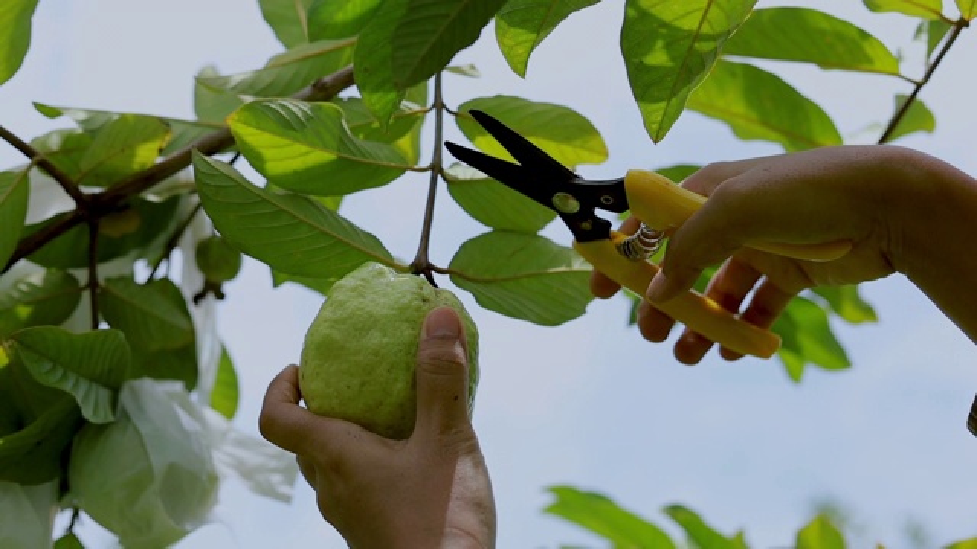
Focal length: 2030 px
the pruning shears at (629,247), width
(A) 4.3 in
(B) 2.2 in
(C) 1.1 in
(D) 0.6 in
B
What size is the pruning shears at (629,247) along its longest edge?
(A) 4.7 in
(B) 7.6 in
B
What's the grasp width for the yellow shear handle at (686,203)?
(A) 0.8 in
(B) 1.6 in
(C) 7.0 in
(D) 3.4 in
A
How broad is the guava fruit at (374,349)?
(A) 5.8 in
(B) 3.1 in
B
The fruit stem at (432,188) — how wide is it in reality?
0.2 in
